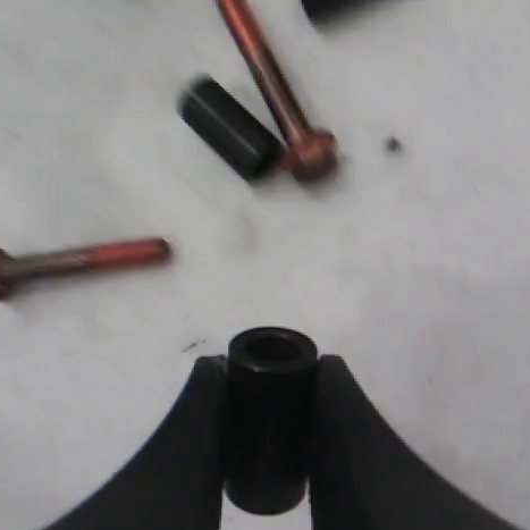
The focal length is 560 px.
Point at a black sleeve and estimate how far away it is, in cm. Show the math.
Position in the image: (268, 437)
Edge pixels: (256, 513), (277, 327)
Span in the image = sqrt((277 - 256)^2 + (513 - 327)^2) = 187 px
True span: about 3.5 cm
Distance from the camera = focal length * true span / span in the image = 560 * 3.5 / 187 = 10.5 cm
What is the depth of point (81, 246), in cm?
21.4
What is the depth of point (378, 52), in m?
0.195
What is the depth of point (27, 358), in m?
0.215
